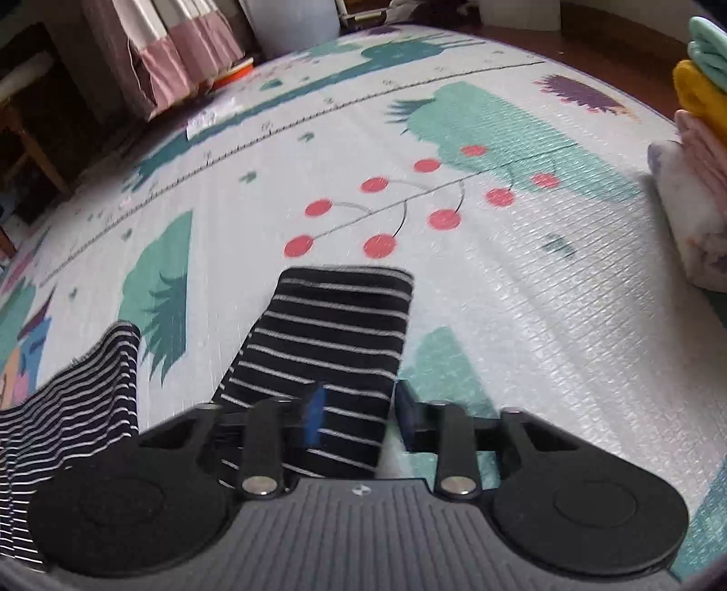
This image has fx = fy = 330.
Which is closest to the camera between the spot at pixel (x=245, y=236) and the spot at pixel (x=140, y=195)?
The spot at pixel (x=245, y=236).
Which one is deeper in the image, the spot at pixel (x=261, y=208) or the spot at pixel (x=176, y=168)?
The spot at pixel (x=176, y=168).
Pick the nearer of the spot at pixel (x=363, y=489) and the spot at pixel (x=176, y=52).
The spot at pixel (x=363, y=489).
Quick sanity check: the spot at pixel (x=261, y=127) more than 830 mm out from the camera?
No.
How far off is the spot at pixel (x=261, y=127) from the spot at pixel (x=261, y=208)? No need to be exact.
216 mm.
